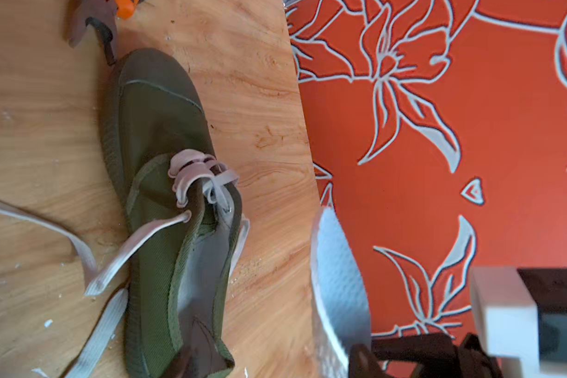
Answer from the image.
- how far in front of the tool tip is the pliers at 96,5, along the approach
Use mm. Return JSON.
- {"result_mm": 215}
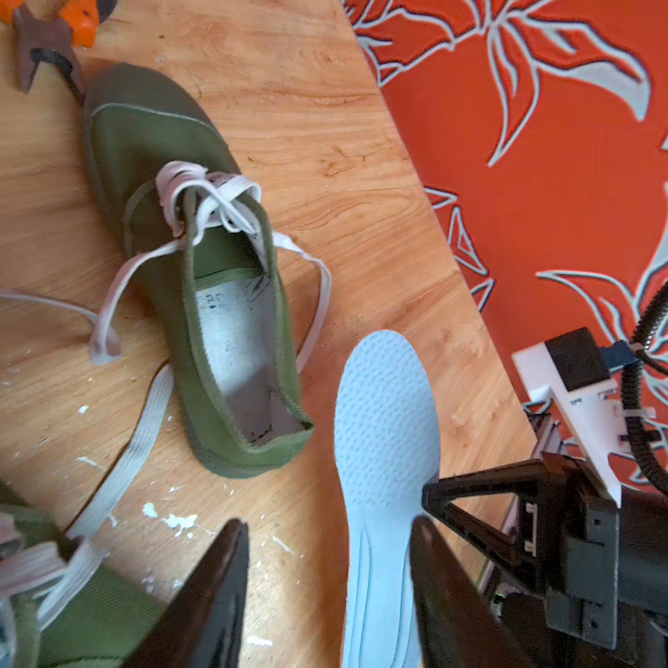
- how far in front of the tool tip is the green shoe at 226,323, along the approach
Use mm. Return JSON.
- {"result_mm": 172}
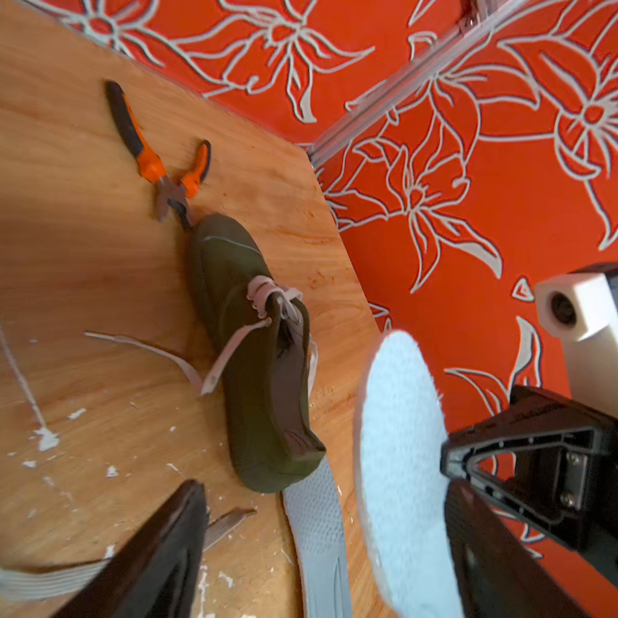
- how far in front of the tool tip is the shoe at 256,352, along the approach
Use mm. Return JSON.
- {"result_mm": 174}
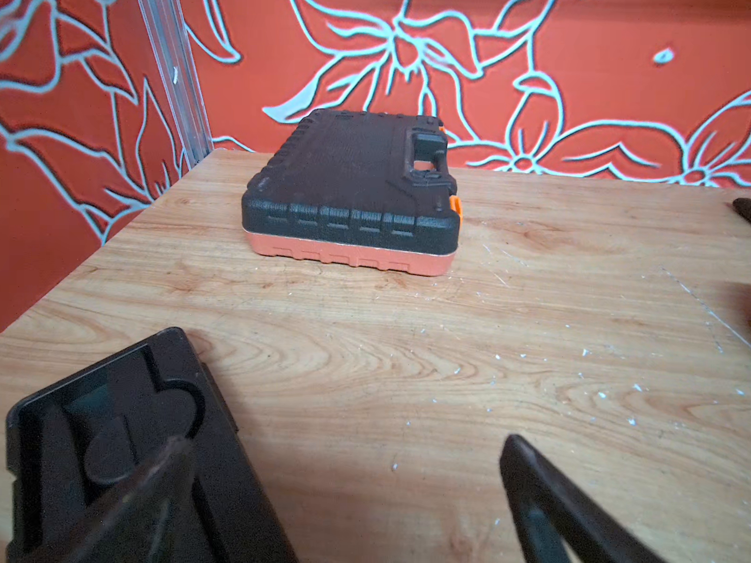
- how far in front of the tool tip is the black tray insert at 109,428, along the approach
Use mm. Return JSON.
- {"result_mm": 44}
